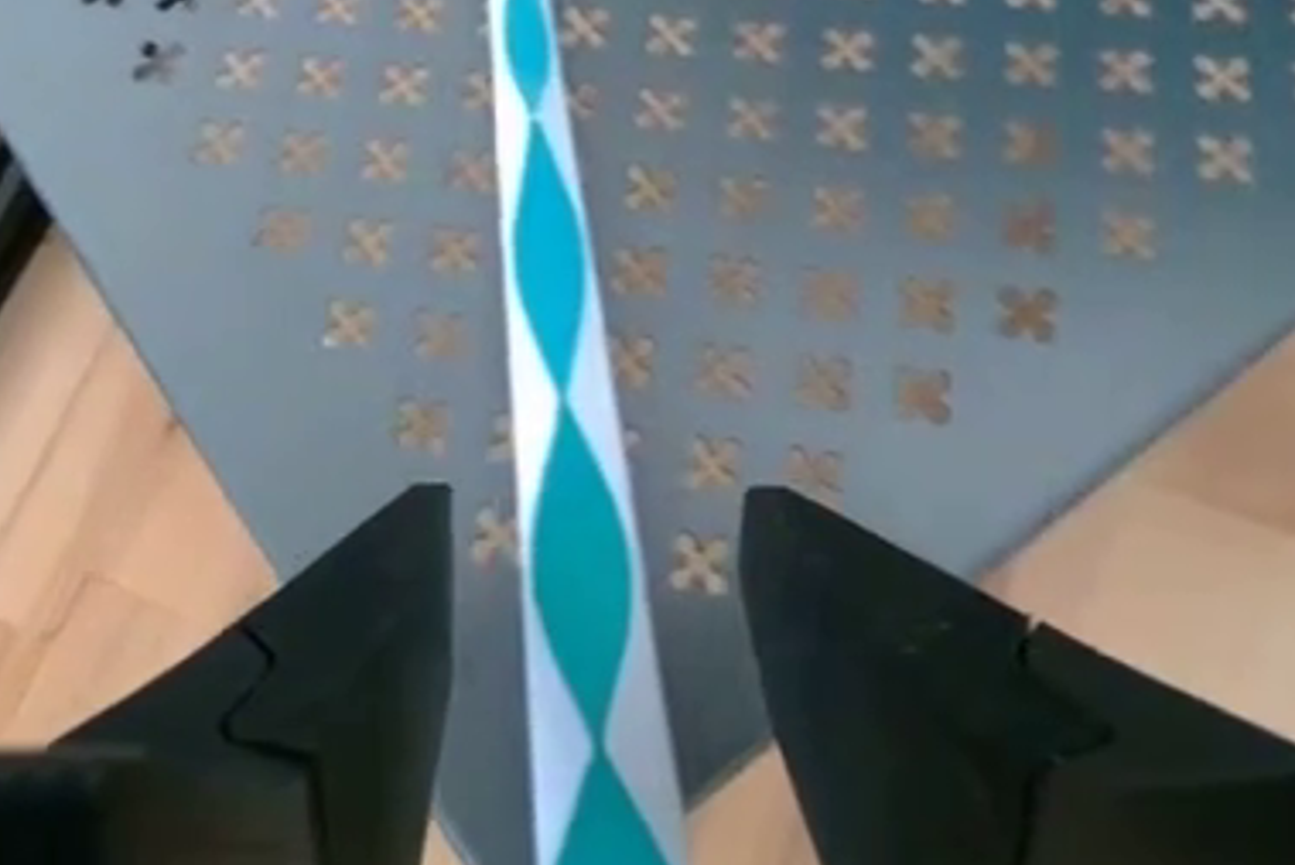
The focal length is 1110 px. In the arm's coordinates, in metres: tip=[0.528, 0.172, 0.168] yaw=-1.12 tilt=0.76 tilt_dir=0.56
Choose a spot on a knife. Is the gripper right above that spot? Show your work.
Knife: at (531, 172)
Spot straight below the gripper: (608, 552)
Error right in the image ≈ -0.007 m
Error up in the image ≈ 0.045 m
Image right, in the arm's axes = (cos(yaw), sin(yaw)) = (cos(-1.12), sin(-1.12)) = (0.436, -0.900)
Image up, in the arm's axes = (-sin(yaw), cos(yaw)) = (0.900, 0.436)
Move = error right * image right + error up * image up = -0.007 * (0.436, -0.900) + 0.045 * (0.900, 0.436) = (0.037, 0.026) m
Target = tip + move = (0.528, 0.172) + (0.037, 0.026) = (0.565, 0.198) m
Distance to move = sqrt(0.037^2 + 0.026^2) = 0.045 m
Lined up (within 0.02 m)? 0.045 >= 0.02, so no
